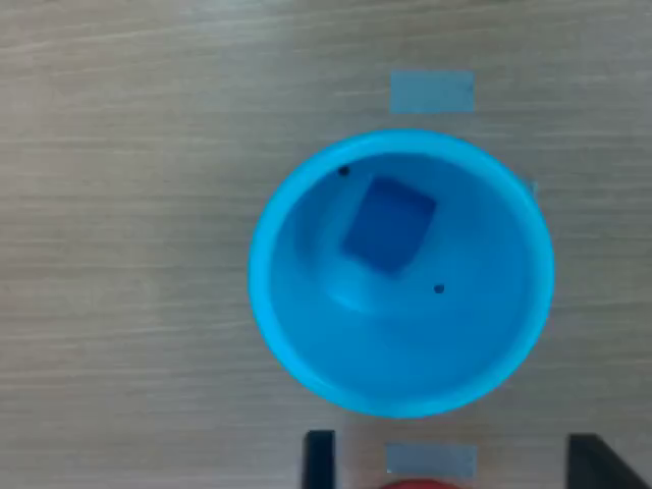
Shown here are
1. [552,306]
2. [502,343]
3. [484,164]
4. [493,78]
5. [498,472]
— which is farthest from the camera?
[498,472]

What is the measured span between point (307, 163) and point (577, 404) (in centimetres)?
18.6

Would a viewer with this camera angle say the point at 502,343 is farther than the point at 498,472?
No

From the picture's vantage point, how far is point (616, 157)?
0.258 meters

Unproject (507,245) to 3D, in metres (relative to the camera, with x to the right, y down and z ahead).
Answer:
(0.065, -0.001, 0.223)

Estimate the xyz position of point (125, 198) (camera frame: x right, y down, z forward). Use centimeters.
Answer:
(-8.9, -2.2, 28.1)

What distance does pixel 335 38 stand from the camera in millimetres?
253

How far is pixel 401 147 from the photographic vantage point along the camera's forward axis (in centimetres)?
19.1

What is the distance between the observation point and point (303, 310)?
0.801 feet

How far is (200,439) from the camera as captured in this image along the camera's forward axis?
0.316 m

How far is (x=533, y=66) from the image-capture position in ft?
0.820

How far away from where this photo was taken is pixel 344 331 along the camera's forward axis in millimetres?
257

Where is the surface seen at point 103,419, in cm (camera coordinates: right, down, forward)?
(-11.2, 8.7, 31.7)

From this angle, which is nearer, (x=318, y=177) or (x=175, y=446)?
(x=318, y=177)

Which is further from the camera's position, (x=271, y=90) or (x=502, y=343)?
(x=271, y=90)

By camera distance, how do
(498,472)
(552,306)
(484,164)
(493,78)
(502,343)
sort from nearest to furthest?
(484,164) → (502,343) → (493,78) → (552,306) → (498,472)

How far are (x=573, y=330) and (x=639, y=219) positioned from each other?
0.184 feet

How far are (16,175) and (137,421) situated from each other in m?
0.132

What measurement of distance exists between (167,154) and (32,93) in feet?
0.204

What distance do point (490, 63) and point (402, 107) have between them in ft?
0.125

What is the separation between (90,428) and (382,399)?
0.180 m

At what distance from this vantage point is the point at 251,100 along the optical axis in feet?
0.863

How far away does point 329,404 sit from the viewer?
304 mm
